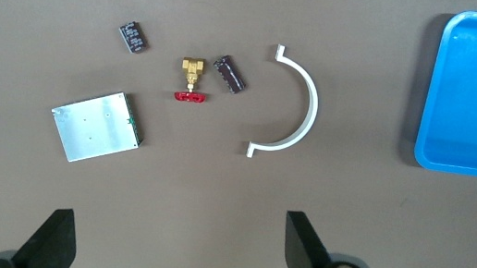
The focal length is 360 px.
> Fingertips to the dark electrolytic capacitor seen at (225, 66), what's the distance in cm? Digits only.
44.5
